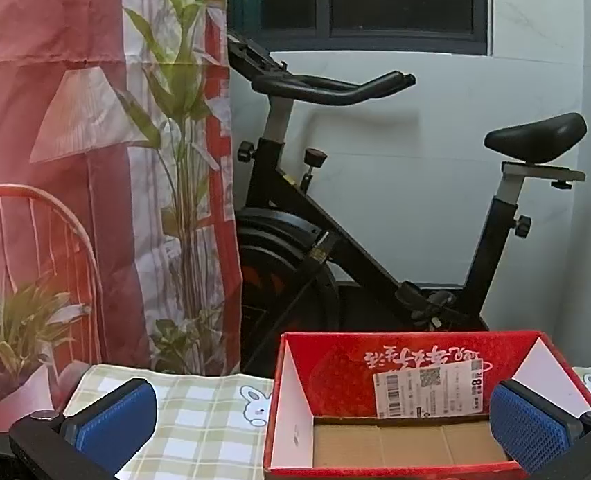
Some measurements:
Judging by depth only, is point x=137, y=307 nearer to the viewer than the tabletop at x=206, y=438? no
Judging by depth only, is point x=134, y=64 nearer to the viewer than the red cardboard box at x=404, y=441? no
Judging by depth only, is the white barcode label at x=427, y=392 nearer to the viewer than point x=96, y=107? yes
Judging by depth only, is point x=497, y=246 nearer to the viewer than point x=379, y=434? no
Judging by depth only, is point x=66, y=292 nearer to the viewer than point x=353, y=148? yes
